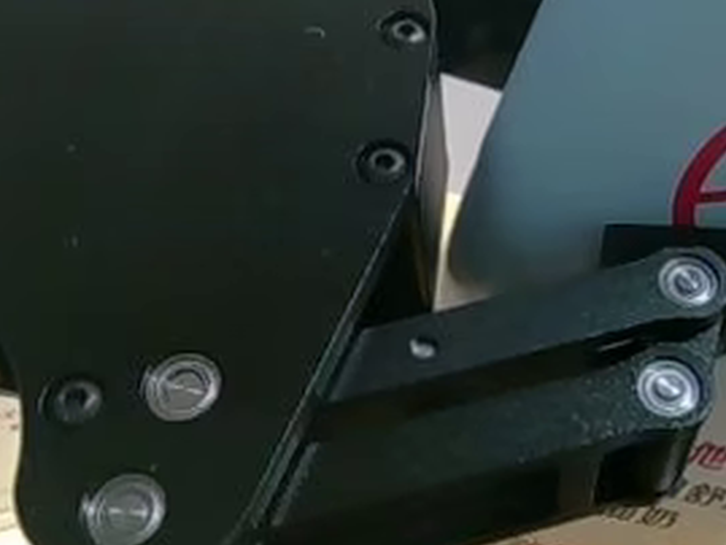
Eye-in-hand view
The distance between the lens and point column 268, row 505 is 0.069 m.
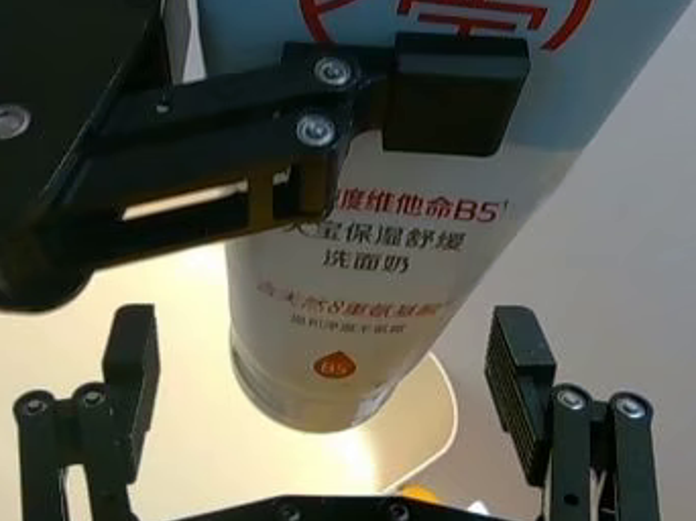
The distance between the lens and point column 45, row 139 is 0.100 m.
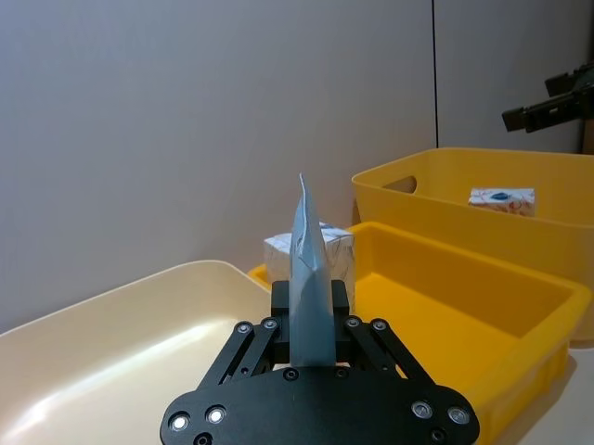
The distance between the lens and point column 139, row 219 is 0.367 m.
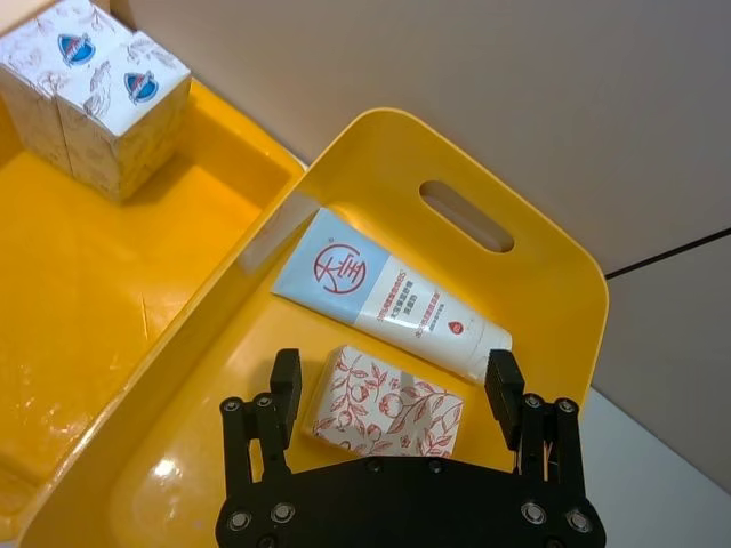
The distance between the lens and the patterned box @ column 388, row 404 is 0.300 m.
